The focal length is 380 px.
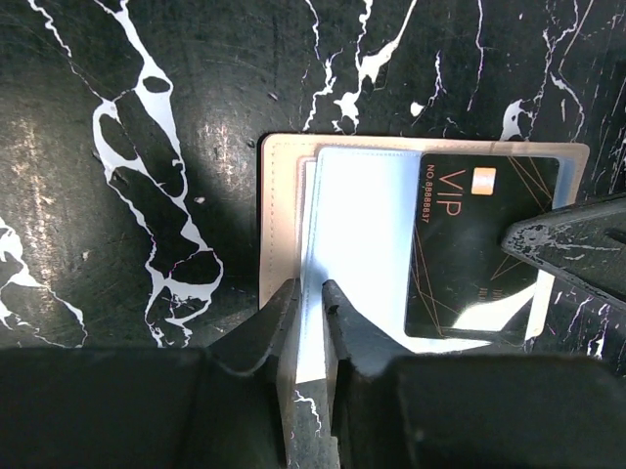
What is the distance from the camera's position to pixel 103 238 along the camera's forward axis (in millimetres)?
120

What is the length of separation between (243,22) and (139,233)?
75 millimetres

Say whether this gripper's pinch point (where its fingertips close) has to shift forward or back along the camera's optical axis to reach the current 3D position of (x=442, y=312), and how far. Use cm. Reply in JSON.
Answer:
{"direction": "forward", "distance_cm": 2.4}

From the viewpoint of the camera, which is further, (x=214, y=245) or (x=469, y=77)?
(x=469, y=77)

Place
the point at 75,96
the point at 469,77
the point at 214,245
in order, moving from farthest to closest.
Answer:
the point at 469,77 > the point at 214,245 > the point at 75,96

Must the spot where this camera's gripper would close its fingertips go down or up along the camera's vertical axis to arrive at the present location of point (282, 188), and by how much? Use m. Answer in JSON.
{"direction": "up", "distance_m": 0.038}

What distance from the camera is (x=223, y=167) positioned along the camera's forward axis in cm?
12.9

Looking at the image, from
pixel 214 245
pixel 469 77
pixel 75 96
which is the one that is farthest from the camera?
pixel 469 77

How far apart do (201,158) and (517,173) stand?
0.122 m

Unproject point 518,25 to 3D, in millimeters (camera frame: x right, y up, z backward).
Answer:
(88, 91, -162)

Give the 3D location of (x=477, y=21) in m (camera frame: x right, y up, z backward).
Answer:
(0.066, 0.088, -0.153)

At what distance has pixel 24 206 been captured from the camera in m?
0.109

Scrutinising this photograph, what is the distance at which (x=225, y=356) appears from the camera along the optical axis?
7.4cm

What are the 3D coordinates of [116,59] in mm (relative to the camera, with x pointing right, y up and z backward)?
(-57, 51, -108)

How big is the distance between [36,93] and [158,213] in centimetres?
4.6

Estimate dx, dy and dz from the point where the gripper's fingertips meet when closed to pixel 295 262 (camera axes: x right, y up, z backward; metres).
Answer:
(-0.005, 0.010, -0.001)

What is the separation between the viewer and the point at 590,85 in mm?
190

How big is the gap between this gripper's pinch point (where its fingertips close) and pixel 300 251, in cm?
1.4

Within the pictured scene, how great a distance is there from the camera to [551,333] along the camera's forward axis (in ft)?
0.798

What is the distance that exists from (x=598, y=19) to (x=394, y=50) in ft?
0.381

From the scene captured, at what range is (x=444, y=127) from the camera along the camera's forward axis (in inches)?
6.37

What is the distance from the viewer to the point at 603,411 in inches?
1.21

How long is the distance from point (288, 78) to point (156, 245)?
7.2 cm

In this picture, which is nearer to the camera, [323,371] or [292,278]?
[292,278]

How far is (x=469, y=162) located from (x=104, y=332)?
0.151 meters

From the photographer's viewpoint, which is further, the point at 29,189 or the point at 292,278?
the point at 292,278

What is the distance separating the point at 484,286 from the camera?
168 millimetres
